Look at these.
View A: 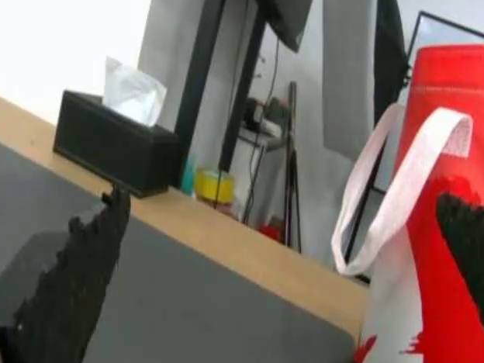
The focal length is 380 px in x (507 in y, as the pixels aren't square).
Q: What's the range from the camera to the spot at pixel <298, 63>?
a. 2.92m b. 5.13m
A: a
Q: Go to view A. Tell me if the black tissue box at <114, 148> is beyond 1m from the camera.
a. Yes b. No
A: b
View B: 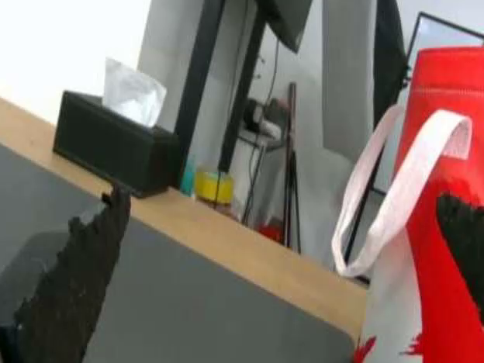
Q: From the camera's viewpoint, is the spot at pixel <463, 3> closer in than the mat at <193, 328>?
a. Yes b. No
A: b
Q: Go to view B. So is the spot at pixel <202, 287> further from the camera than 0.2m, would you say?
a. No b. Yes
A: b
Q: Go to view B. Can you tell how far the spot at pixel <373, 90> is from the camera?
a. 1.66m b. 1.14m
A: a
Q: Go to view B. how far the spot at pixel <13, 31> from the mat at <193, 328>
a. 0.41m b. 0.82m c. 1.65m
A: b
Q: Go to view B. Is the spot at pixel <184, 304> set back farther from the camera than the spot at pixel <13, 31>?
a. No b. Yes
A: a
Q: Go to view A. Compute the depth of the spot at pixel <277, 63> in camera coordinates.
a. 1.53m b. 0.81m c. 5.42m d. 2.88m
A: d
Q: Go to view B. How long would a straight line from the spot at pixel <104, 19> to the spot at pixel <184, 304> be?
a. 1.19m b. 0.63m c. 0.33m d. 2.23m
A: b
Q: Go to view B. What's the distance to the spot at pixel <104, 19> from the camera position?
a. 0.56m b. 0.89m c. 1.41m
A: b
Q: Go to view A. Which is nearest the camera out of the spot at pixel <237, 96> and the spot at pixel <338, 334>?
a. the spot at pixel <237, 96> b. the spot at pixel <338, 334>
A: b
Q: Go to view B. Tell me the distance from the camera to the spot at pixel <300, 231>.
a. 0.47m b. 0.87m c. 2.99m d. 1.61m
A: c
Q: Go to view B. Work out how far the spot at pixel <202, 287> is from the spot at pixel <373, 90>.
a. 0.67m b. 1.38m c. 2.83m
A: b
